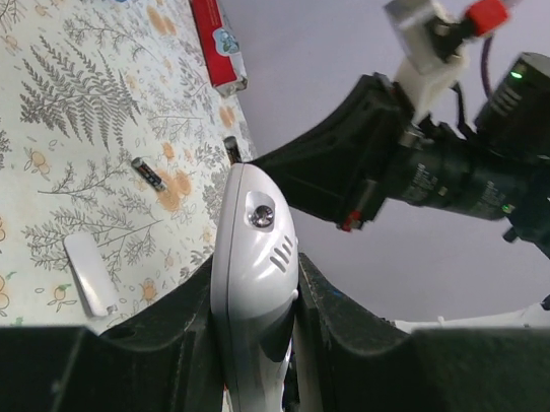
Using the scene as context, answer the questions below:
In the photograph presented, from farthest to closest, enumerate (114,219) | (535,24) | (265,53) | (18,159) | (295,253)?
(265,53)
(535,24)
(114,219)
(18,159)
(295,253)

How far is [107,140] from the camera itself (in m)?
0.344

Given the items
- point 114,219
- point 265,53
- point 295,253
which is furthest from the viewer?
point 265,53

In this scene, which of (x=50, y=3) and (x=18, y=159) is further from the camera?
(x=50, y=3)

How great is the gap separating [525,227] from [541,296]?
52.2 cm

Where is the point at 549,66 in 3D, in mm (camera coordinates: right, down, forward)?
(172, -87, 252)

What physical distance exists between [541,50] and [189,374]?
808 mm

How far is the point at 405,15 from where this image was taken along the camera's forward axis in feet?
0.749

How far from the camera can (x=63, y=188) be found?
278 mm

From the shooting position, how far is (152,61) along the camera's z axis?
0.478m

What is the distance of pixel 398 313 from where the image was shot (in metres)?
0.789

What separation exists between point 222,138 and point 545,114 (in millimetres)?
443

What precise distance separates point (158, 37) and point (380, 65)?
41.2 cm

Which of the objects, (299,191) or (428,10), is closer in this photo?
(428,10)

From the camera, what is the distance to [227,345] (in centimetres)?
9.9

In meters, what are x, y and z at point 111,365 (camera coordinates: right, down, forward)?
(-0.017, 0.017, 0.041)

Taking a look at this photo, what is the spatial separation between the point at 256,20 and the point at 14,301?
2.373 feet

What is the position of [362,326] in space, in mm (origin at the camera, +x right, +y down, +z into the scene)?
(17, 24, 78)

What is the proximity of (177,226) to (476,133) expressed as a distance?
0.280 meters

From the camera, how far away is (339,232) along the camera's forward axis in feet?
2.628

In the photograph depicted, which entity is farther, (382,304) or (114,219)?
(382,304)

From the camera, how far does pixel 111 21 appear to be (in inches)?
16.35

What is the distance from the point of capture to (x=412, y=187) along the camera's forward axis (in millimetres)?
282
